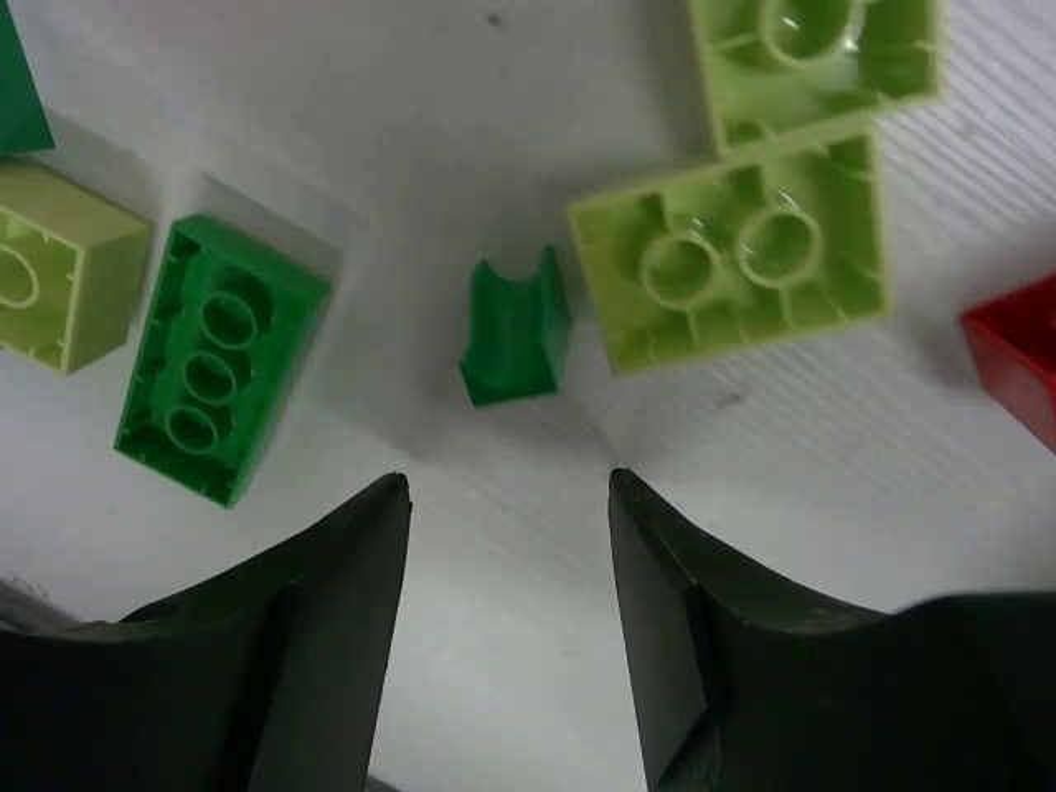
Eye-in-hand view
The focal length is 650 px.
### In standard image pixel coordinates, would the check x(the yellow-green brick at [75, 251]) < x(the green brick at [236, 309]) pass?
yes

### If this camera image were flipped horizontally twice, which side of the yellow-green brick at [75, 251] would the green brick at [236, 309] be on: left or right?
right

